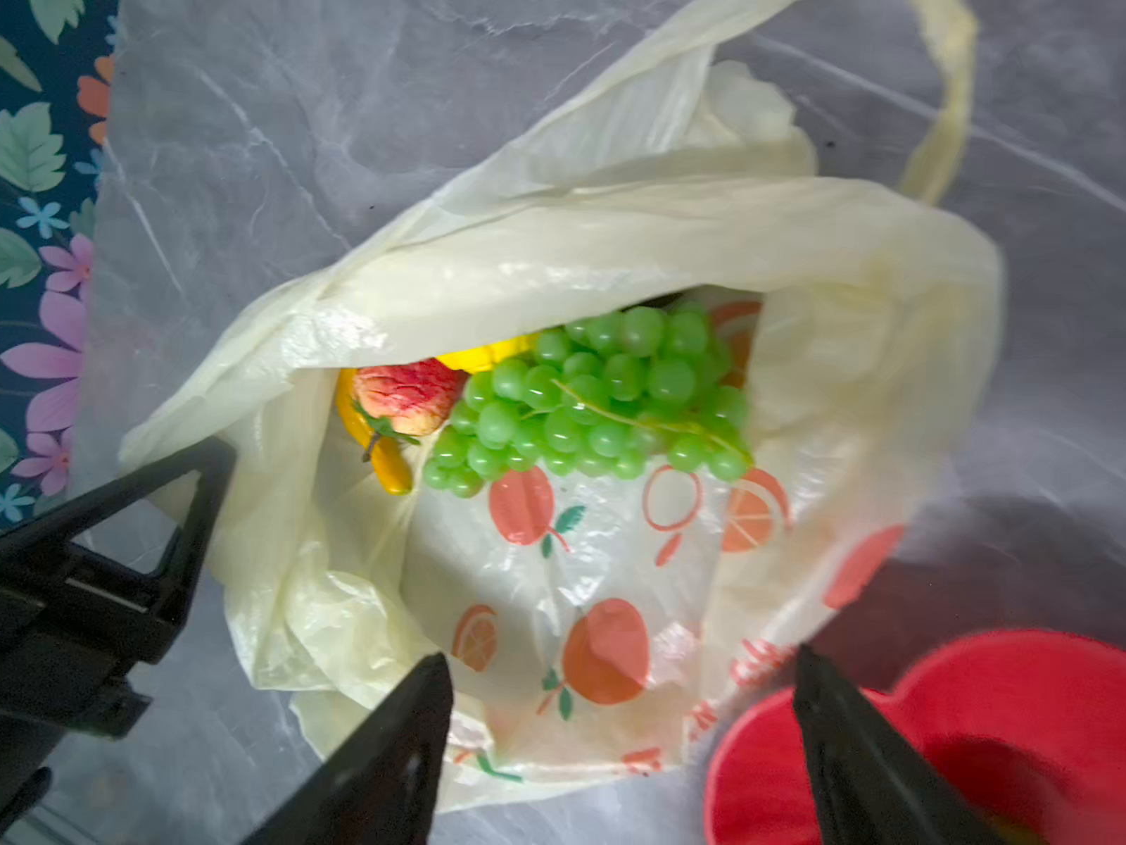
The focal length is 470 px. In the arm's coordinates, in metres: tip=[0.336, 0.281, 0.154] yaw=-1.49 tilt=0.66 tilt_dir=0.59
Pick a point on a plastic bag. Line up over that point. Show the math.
Plastic bag: at (614, 626)
Going straight down, the gripper lands at: (713, 558)
Error right in the image ≈ -0.048 m
Error up in the image ≈ -0.033 m
Image right, in the arm's axes = (cos(yaw), sin(yaw)) = (cos(-1.49), sin(-1.49)) = (0.081, -0.997)
Image up, in the arm's axes = (-sin(yaw), cos(yaw)) = (0.997, 0.081)
Move = error right × image right + error up × image up = -0.048 × (0.081, -0.997) + (-0.033) × (0.997, 0.081) = (-0.037, 0.045) m
Target = tip + move = (0.336, 0.281) + (-0.037, 0.045) = (0.299, 0.326) m
Length of the move = √((-0.037)² + 0.045²) = 0.058 m
Already lined up (within 0.02 m)? 0.058 ≥ 0.02, so no
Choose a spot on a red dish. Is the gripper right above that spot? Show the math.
Red dish: at (1069, 737)
Going straight down, the gripper lands at: (713, 558)
Error right in the image ≈ 0.127 m
Error up in the image ≈ -0.048 m
Image right, in the arm's axes = (cos(yaw), sin(yaw)) = (cos(-1.49), sin(-1.49)) = (0.081, -0.997)
Image up, in the arm's axes = (-sin(yaw), cos(yaw)) = (0.997, 0.081)
Move = error right × image right + error up × image up = 0.127 × (0.081, -0.997) + (-0.048) × (0.997, 0.081) = (-0.038, -0.131) m
Target = tip + move = (0.336, 0.281) + (-0.038, -0.131) = (0.298, 0.150) m
Length of the move = √((-0.038)² + (-0.131)²) = 0.136 m
Lined up (within 0.02 m)? 0.136 ≥ 0.02, so no
